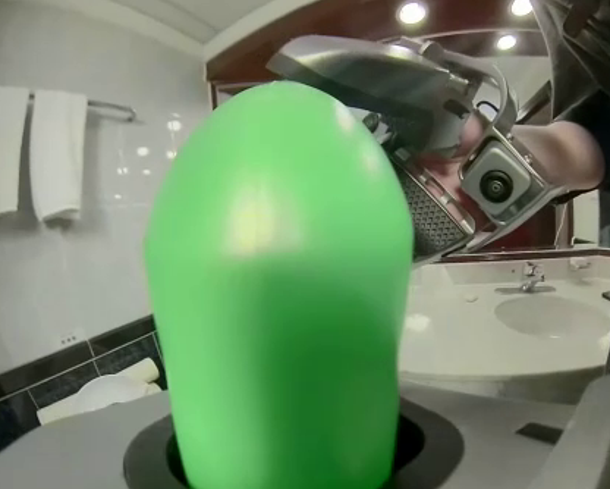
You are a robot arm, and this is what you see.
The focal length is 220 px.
(1) Answer this for the image: the spot at (437, 376) closer to the camera than the spot at (115, 116)? Return a boolean.
Solution: true
(2) Answer this for the image: the spot at (361, 131) closer to the camera than the spot at (142, 351)? Return a boolean.
Solution: true
(3) Answer this for the image: the spot at (210, 347) closer to the camera than the spot at (129, 312)? Return a boolean.
Solution: true
(4) For this image, determine the depth of the spot at (134, 297). In millimetres, please. Just the number.
Solution: 629
